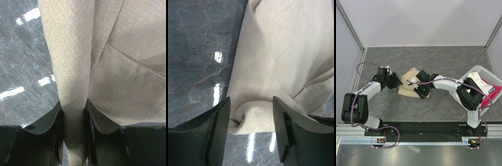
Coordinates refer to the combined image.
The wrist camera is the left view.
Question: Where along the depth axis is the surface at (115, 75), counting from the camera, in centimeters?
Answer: around 14.1 centimeters

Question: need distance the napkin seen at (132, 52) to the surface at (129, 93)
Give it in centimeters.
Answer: around 4.2 centimeters

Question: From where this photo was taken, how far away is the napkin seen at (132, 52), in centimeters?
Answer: around 13.3 centimeters

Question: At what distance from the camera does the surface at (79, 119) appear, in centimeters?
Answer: around 11.3 centimeters

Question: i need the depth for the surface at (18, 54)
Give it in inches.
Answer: around 5.9 inches

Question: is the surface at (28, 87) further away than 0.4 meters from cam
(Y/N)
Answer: N

